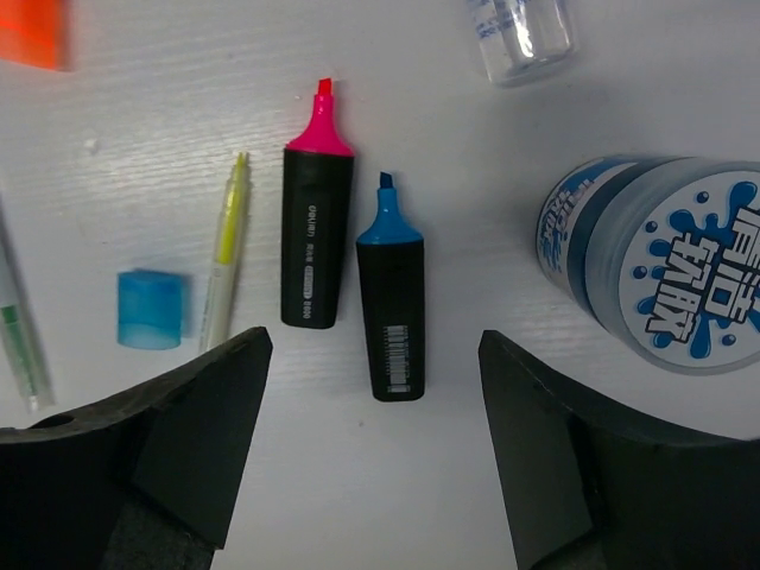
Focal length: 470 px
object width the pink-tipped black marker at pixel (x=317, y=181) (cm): 2.6
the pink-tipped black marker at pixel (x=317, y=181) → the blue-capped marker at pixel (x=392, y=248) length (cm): 3.9
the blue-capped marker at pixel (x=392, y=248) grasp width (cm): 2.6
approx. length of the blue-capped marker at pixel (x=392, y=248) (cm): 9.7
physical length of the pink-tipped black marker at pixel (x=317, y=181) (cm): 9.8
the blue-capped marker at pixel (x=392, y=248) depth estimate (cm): 18.4
